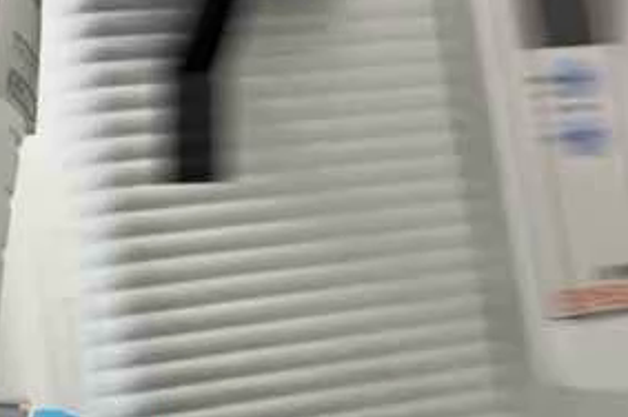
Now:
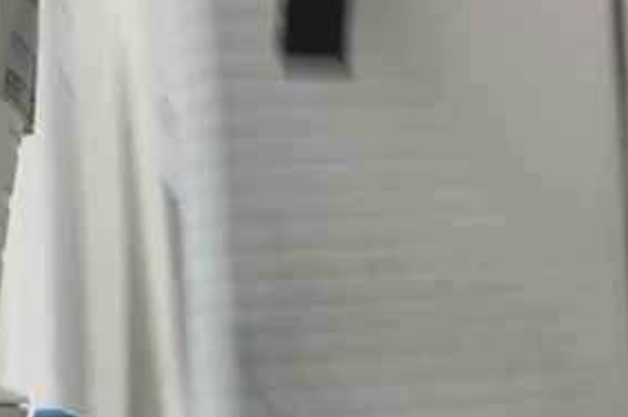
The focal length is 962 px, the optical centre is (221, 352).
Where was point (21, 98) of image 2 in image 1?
on the gripper
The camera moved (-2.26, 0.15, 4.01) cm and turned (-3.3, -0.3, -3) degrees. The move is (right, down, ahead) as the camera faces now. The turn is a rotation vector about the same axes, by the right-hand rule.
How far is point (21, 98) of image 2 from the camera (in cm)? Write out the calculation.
In image 1: it moves with the camera, so can't triangulate
Estimated depth ≈ 11.7 cm
